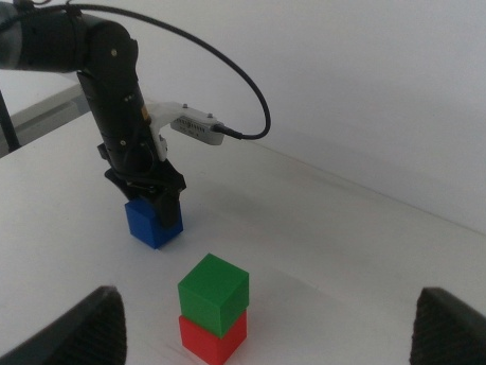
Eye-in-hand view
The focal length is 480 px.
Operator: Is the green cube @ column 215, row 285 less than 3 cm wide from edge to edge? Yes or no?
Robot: No
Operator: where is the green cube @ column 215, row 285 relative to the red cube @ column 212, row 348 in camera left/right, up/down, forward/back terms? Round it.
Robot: Right by 1 cm, then up by 7 cm, then back by 3 cm
